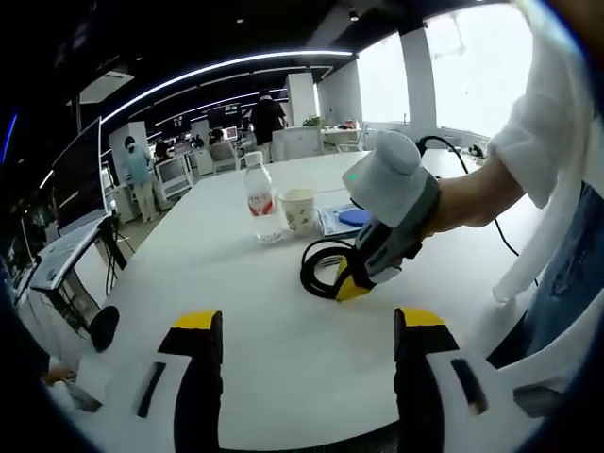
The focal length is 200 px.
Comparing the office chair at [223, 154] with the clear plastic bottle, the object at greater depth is the office chair.
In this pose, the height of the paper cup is 8.2 centimetres.
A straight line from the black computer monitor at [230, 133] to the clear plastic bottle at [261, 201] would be 352.0 centimetres long.
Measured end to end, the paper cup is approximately 9.7 centimetres.
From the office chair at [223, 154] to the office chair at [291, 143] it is 146.7 centimetres.
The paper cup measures 5.6 centimetres across.
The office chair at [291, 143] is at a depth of 170.6 centimetres.
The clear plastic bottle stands 16.6 centimetres high.
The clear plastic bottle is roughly 4.8 centimetres across.
